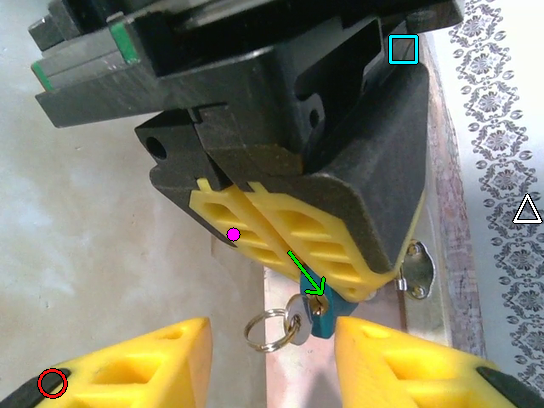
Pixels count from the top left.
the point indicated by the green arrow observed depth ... 100 mm.
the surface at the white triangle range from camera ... 478 mm.
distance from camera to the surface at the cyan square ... 83 mm.
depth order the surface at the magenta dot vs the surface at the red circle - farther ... The surface at the magenta dot.
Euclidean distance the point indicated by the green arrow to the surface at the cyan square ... 70 mm.
